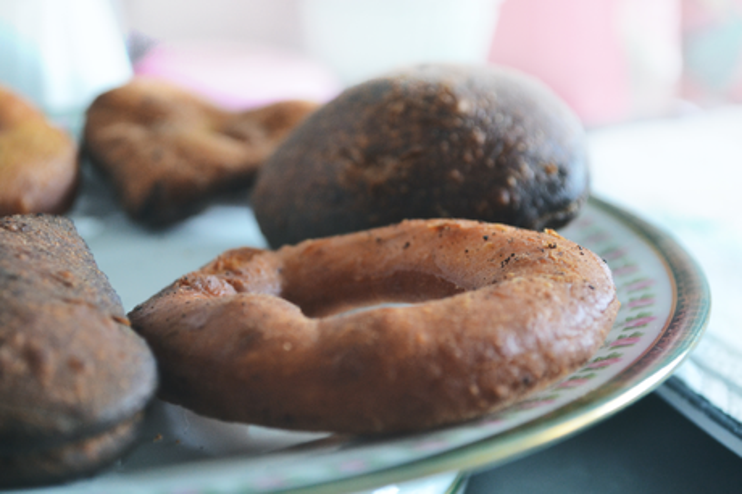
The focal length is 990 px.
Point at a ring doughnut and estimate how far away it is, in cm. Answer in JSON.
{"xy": [381, 351], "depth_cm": 17.1}
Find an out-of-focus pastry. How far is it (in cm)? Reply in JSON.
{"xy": [426, 155], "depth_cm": 23.7}
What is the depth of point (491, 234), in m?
0.21
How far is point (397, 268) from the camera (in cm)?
21.4
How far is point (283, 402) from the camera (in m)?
0.17
